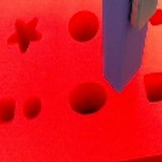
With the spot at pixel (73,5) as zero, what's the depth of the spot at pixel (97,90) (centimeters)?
Approximately -3.5cm.
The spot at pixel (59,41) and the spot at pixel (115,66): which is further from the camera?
The spot at pixel (59,41).
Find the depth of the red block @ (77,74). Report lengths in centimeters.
Approximately 23.1cm.
